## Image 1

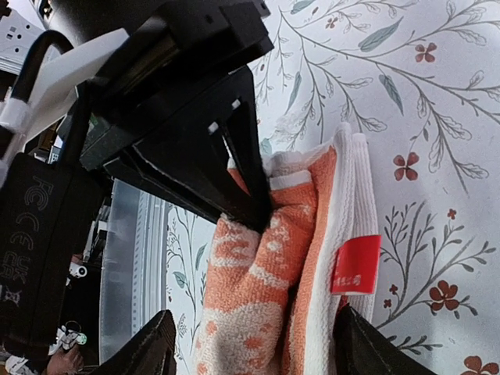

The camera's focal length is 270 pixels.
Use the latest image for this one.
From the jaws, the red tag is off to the right as seen in the photo.
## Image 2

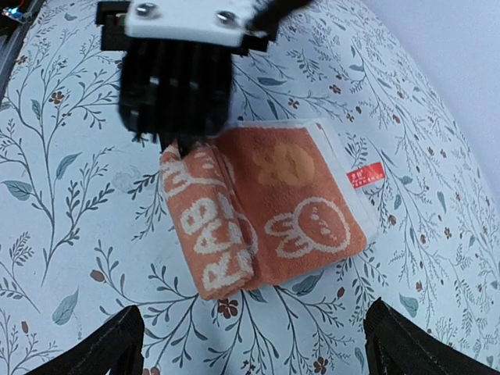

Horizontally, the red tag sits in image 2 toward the right.
